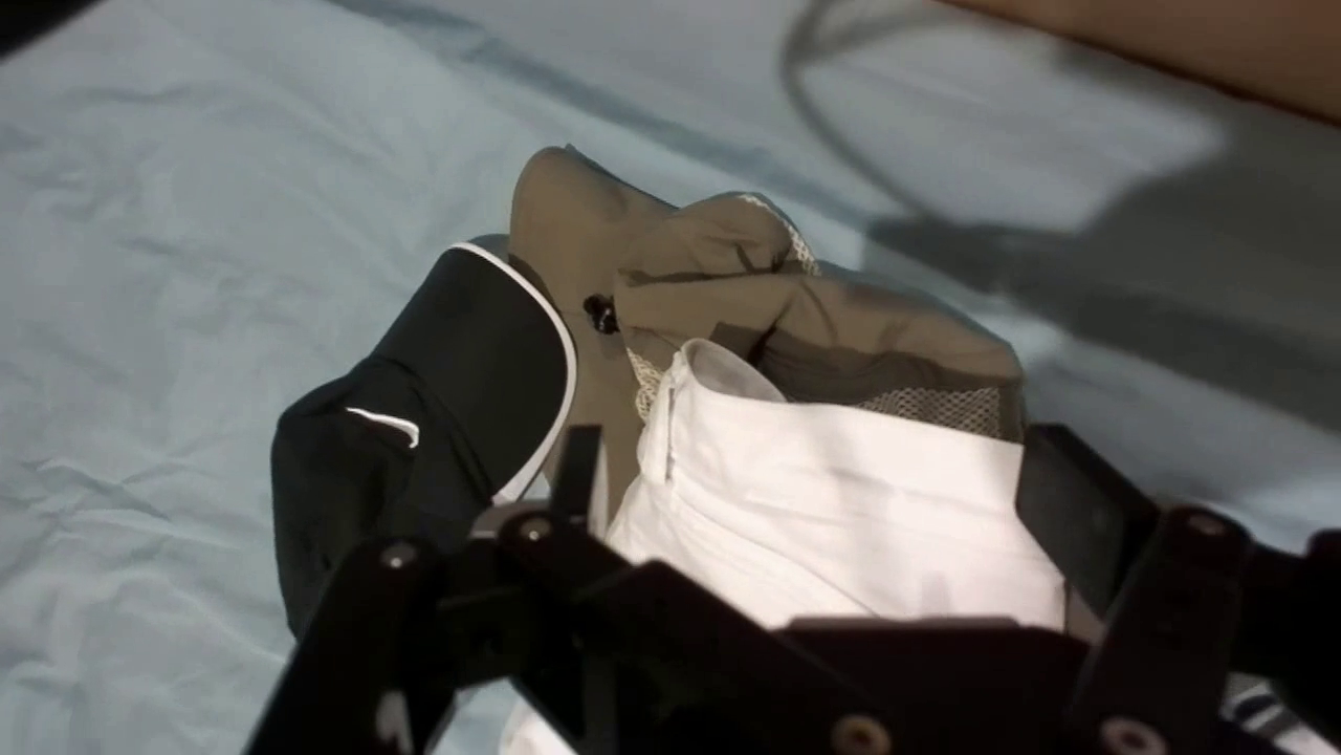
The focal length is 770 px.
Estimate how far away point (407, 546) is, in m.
0.109
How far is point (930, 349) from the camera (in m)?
0.320
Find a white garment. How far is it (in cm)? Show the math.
Position in the image: (831, 510)
Edges: (638, 451), (1064, 592)
Apparent size = sqrt((1064 - 638)^2 + (592 - 451)^2) = 449 px
Actual size ≈ 15.8 cm
Distance from the camera = focal length * actual size / apparent size = 770 * 15.8 / 449 = 27.1 cm
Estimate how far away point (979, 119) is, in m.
0.313
